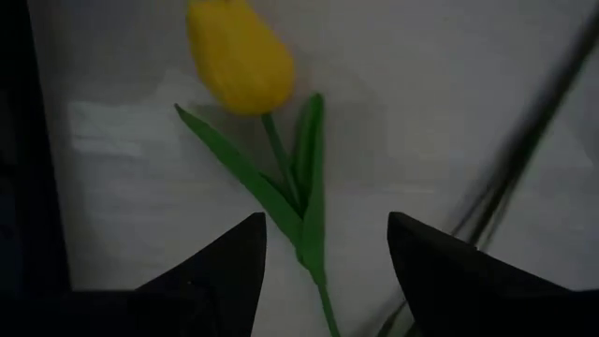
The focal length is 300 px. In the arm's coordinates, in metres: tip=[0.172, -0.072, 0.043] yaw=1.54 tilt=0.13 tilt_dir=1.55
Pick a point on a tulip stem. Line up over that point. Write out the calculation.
Tulip stem: pixel (284, 163)
Going straight down, the gripper lands at: (309, 176)
Offset right in the picture ~ -0.013 m
Offset up in the picture ~ 0.007 m
Picture right, in the arm's axes = (cos(yaw), sin(yaw)) = (cos(1.54), sin(1.54)) = (0.031, 1.000)
Picture up, in the arm's axes = (-sin(yaw), cos(yaw)) = (-1.000, 0.031)
Move = offset right * picture right + offset up * picture up = -0.013 * (0.031, 1.000) + 0.007 * (-1.000, 0.031) = (-0.007, -0.013) m
New position = tip + move = (0.172, -0.072) + (-0.007, -0.013) = (0.165, -0.085) m
Distance to move = sqrt((-0.007)**2 + (-0.013)**2) = 0.015 m
Lined up already (within 0.02 m)? 0.015 < 0.02, so yes
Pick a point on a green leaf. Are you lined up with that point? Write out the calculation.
Green leaf: pixel (269, 197)
Going straight down, the gripper lands at: (309, 176)
Offset right in the picture ~ -0.021 m
Offset up in the picture ~ -0.012 m
Picture right, in the arm's axes = (cos(yaw), sin(yaw)) = (cos(1.54), sin(1.54)) = (0.031, 1.000)
Picture up, in the arm's axes = (-sin(yaw), cos(yaw)) = (-1.000, 0.031)
Move = offset right * picture right + offset up * picture up = -0.021 * (0.031, 1.000) + (-0.012) * (-1.000, 0.031) = (0.011, -0.021) m
New position = tip + move = (0.172, -0.072) + (0.011, -0.021) = (0.183, -0.093) m
Distance to move = sqrt(0.011**2 + (-0.021)**2) = 0.024 m
Lined up (within 0.02 m)? 0.024 >= 0.02, so no
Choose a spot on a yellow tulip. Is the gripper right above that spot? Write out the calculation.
Yellow tulip: pixel (241, 57)
Going straight down, the gripper lands at: (309, 176)
Offset right in the picture ~ -0.029 m
Offset up in the picture ~ 0.057 m
Picture right, in the arm's axes = (cos(yaw), sin(yaw)) = (cos(1.54), sin(1.54)) = (0.031, 1.000)
Picture up, in the arm's axes = (-sin(yaw), cos(yaw)) = (-1.000, 0.031)
Move = offset right * picture right + offset up * picture up = -0.029 * (0.031, 1.000) + 0.057 * (-1.000, 0.031) = (-0.058, -0.027) m
New position = tip + move = (0.172, -0.072) + (-0.058, -0.027) = (0.114, -0.099) m
Distance to move = sqrt((-0.058)**2 + (-0.027)**2) = 0.064 m
Lined up (within 0.02 m)? 0.064 >= 0.02, so no
